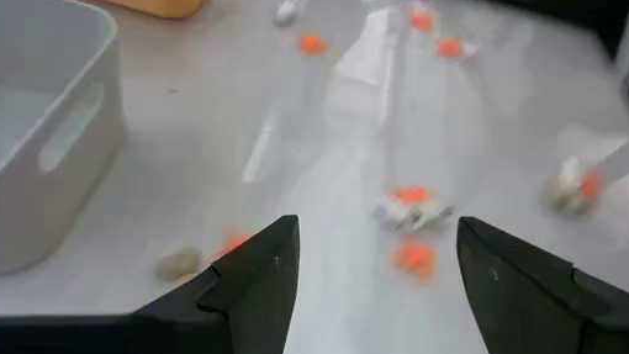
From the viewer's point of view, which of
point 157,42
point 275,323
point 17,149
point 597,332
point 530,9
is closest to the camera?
point 597,332

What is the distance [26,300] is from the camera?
21.3 centimetres

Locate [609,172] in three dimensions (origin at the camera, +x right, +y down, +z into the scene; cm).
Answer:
(27.9, -0.4, 35.4)

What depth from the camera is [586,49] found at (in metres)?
0.490

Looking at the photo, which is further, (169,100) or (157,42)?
(157,42)

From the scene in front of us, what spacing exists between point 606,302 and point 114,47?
0.245 m

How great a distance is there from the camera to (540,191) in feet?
1.055

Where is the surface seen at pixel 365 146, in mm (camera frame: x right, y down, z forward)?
(41, -25, 317)

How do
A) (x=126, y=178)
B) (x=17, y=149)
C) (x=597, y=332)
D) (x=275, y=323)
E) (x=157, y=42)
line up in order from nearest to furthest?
(x=597, y=332) → (x=275, y=323) → (x=17, y=149) → (x=126, y=178) → (x=157, y=42)

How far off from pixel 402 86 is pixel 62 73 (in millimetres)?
268

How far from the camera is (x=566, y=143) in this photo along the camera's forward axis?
36.7 centimetres

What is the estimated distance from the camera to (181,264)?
22.7 centimetres

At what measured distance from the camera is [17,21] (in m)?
0.244

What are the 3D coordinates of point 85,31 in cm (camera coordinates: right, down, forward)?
(-13.4, -8.6, 24.1)

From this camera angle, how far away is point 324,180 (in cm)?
29.0

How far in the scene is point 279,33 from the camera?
383mm

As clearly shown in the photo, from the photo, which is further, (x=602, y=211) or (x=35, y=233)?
(x=602, y=211)

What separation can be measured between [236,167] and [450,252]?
160 millimetres

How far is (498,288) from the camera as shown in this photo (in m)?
0.081

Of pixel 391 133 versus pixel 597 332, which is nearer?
pixel 597 332

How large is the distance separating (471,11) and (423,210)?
1.104ft

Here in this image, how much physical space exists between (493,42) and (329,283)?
367 millimetres

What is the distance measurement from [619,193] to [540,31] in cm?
25.9
